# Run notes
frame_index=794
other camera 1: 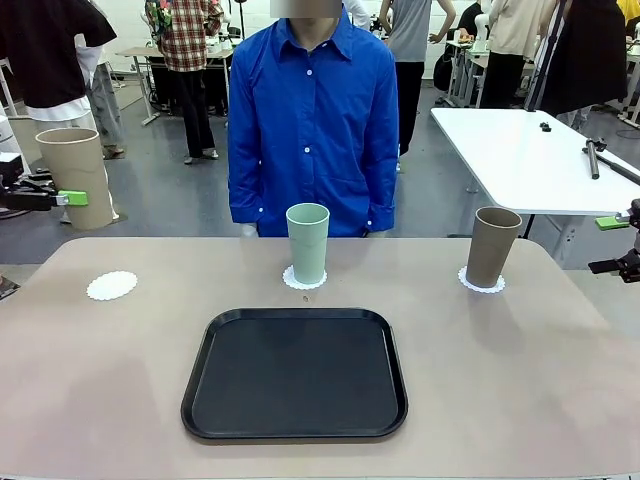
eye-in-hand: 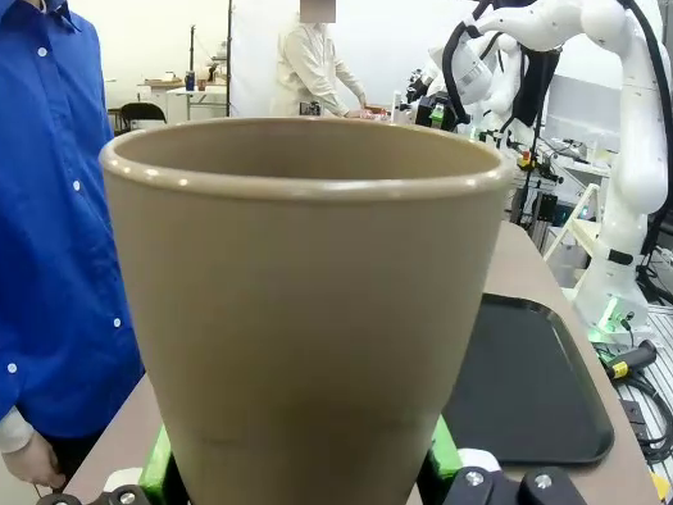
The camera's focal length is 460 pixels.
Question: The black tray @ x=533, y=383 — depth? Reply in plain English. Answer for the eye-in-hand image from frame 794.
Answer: I'd say 54.2 centimetres.

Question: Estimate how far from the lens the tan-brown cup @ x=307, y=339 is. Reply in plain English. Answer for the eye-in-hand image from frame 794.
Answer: 6.6 centimetres.

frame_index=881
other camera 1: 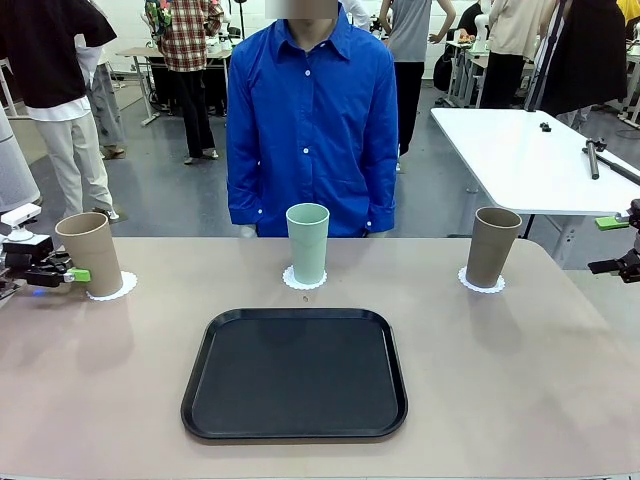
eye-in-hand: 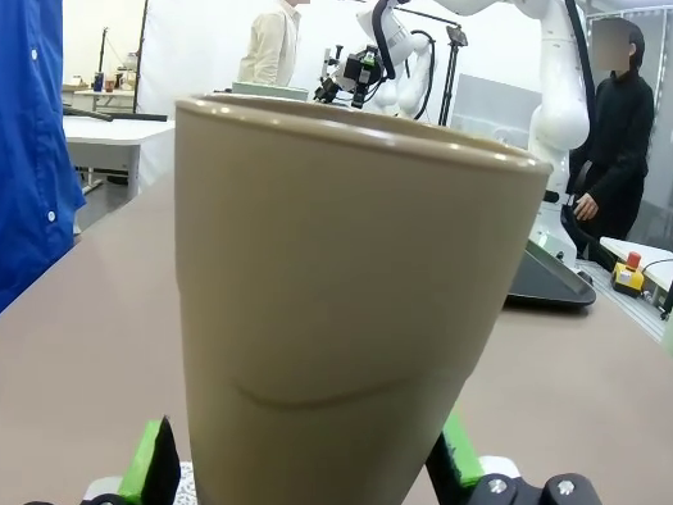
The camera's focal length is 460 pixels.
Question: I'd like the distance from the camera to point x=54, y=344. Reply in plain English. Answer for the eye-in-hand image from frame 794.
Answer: It's about 54.1 centimetres away.

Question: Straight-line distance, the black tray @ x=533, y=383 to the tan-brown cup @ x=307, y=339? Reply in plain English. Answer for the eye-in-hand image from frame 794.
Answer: Estimated: 56.2 centimetres.

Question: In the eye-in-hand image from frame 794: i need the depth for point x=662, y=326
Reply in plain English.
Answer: Maybe 94.6 centimetres.

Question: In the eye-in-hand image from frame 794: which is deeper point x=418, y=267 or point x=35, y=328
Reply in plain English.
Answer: Probably point x=35, y=328.

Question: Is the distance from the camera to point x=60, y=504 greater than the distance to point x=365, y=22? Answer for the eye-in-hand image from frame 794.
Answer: No.

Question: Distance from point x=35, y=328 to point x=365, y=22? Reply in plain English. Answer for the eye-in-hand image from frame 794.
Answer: About 309.4 centimetres, straight-line.

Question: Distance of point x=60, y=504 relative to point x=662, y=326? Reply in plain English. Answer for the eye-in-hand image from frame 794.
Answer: Approximately 123.3 centimetres.

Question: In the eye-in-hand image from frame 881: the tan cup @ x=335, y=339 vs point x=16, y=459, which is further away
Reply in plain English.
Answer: I'd go with point x=16, y=459.

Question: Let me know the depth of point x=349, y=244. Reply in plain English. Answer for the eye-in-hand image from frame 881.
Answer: Somewhere near 6.6 centimetres.

